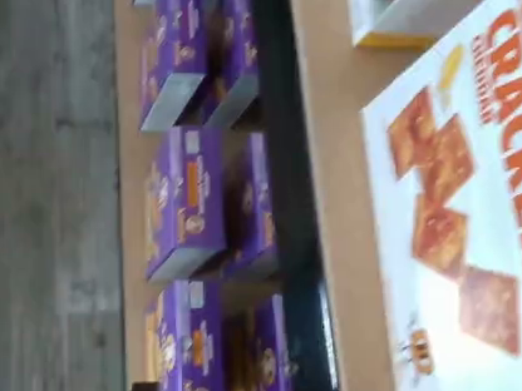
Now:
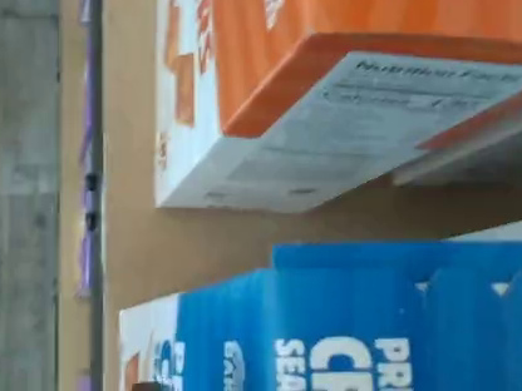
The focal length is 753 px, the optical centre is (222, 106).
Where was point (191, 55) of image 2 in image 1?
[508, 277]
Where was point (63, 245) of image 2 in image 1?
[131, 368]
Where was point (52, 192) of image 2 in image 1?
[113, 310]
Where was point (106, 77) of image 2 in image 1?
[328, 260]
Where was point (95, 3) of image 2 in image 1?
[285, 169]
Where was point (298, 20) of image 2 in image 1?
out of view
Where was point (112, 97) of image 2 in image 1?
[338, 282]
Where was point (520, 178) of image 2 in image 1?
out of view
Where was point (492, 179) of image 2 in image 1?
out of view
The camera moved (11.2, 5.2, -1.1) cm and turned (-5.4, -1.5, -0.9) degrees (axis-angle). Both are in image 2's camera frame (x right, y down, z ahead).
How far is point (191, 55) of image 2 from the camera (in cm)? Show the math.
Match in image 1: (508, 277)
Lens distortion: small
Without the rotation = (508, 277) rotated by (5.4, 1.5, 0.9) degrees = (524, 210)
Disparity in x = 524 − 191 = 333 px
Pixels from centre = 524 − 222 = 302 px
Depth = (focal length × move right − pixels from centre × move ahead) / disparity = (753 × 11.2 − 302 × (-1.1)) / 333 = (8433.6 − (-332.2)) / 333 = 8765.8 / 333 = 26.3 cm
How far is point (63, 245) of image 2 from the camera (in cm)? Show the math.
Match in image 1: (131, 368)
Lens distortion: small
Without the rotation = (131, 368) rotated by (5.4, 1.5, 0.9) degrees = (150, 289)
Disparity in x = 150 − 63 = 87 px
Pixels from centre = 150 − 222 = -72 px
Depth = (focal length × move right − pixels from centre × move ahead) / disparity = (753 × 11.2 − (-72) × (-1.1)) / 87 = (8433.6 − 79.2) / 87 = 8354.4 / 87 = 96.0 cm
